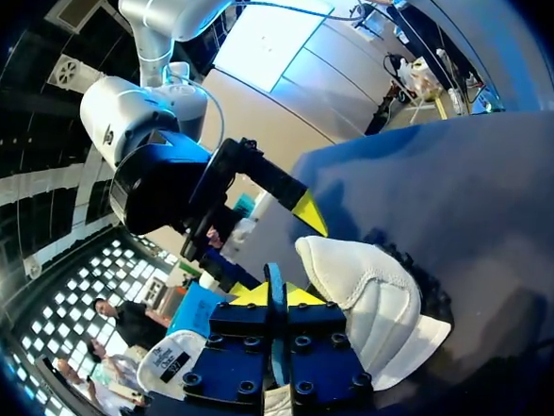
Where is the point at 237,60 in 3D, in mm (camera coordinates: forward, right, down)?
(1442, -362, -1350)

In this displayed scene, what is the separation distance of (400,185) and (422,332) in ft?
0.627

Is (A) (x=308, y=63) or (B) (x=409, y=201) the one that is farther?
(A) (x=308, y=63)

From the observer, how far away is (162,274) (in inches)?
191.96

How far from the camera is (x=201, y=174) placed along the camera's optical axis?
0.164 m

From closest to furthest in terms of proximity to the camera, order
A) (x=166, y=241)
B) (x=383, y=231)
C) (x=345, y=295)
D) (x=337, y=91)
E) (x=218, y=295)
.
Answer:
(x=345, y=295)
(x=383, y=231)
(x=218, y=295)
(x=337, y=91)
(x=166, y=241)

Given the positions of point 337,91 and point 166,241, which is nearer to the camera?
point 337,91

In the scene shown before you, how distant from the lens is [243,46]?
1.324 m

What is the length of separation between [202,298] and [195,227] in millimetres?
525

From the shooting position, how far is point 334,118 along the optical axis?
1964mm

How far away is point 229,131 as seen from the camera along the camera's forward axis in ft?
6.150

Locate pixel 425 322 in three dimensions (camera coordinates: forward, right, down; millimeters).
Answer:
(88, 98, 76)

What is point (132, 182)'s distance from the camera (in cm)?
10.1

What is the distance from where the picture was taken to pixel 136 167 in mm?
105

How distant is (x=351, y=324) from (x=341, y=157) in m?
0.446

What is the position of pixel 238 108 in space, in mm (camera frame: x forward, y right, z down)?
(1806, -385, -995)

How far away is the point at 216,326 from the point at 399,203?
23.4 cm

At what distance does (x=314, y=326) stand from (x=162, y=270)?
6.193 meters

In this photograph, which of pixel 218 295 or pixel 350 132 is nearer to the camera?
pixel 218 295

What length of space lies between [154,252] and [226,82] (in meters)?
5.270

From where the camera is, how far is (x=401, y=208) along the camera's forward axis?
20.4 centimetres

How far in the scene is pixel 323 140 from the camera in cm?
201.0

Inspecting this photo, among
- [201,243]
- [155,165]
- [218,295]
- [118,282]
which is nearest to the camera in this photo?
[155,165]
